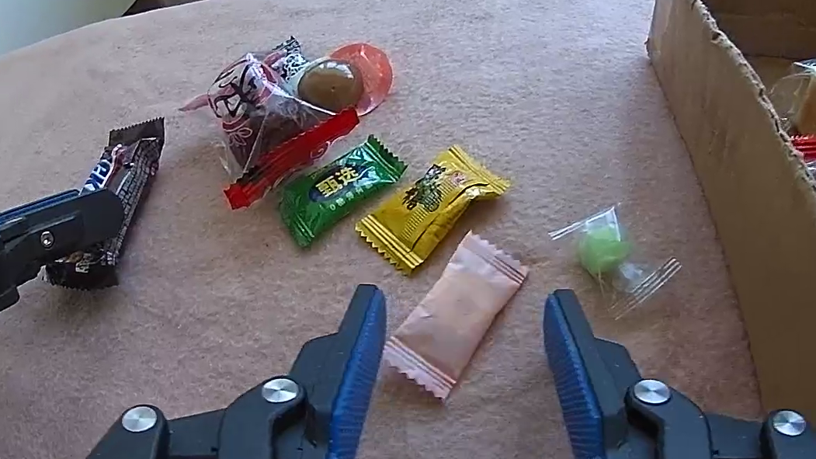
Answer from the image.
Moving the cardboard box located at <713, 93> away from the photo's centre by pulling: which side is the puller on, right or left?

Right

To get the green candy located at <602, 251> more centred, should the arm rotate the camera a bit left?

No

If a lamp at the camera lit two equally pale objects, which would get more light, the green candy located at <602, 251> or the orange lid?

The green candy

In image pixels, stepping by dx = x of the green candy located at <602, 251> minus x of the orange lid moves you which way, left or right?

Right

